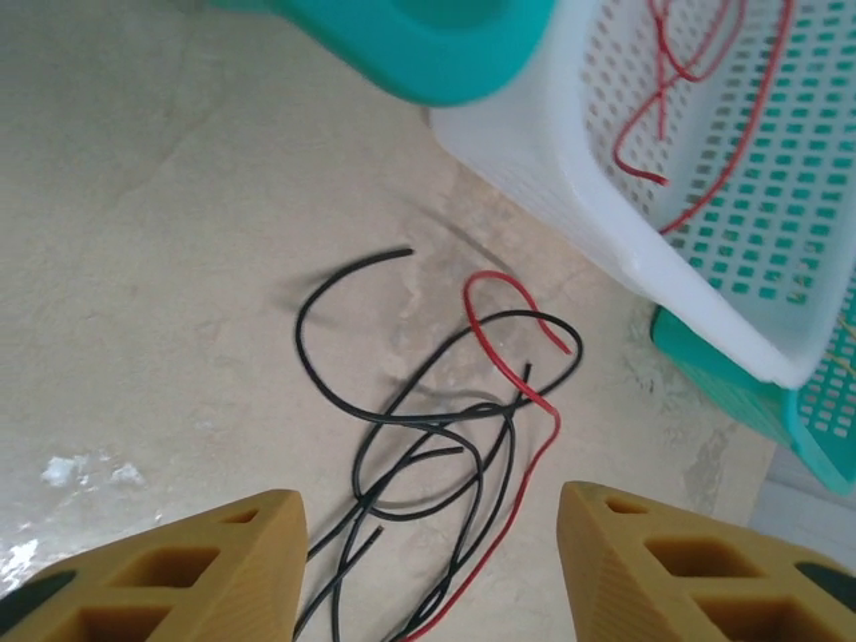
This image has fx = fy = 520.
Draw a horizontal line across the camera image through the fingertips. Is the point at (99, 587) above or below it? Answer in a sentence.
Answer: In the camera image, the point at (99, 587) is below the fingertips.
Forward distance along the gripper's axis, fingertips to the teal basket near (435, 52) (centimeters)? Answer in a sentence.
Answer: The teal basket near (435, 52) lies ahead of the gripper tips, along the gripper axis, by 4.0 centimeters.
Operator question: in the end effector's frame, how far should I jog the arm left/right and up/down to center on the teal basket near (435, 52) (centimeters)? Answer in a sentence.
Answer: Aligning the claw with the teal basket near (435, 52) in gripper coordinates takes 0.1 centimeters right and 7.4 centimeters up.
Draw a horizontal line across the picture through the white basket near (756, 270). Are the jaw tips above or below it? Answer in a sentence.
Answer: In the picture, the jaw tips are below the white basket near (756, 270).
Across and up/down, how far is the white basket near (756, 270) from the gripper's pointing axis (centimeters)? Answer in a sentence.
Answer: To line the gripper up with the white basket near (756, 270) in its own frame, it should move 19.2 centimeters right and 3.6 centimeters down.
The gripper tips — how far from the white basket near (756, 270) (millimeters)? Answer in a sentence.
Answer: The white basket near (756, 270) sits 290 millimeters from the gripper's fingertips.
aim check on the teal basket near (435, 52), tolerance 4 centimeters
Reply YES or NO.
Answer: NO
